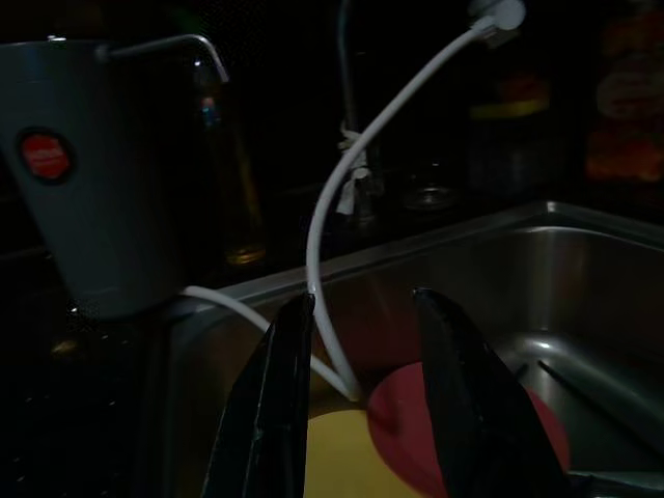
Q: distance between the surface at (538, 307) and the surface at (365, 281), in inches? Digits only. 9.5
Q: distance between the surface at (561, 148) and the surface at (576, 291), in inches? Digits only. 7.8
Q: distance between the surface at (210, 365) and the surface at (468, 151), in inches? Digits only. 17.2
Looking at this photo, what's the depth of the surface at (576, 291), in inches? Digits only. 20.1
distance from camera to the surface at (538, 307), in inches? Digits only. 21.3
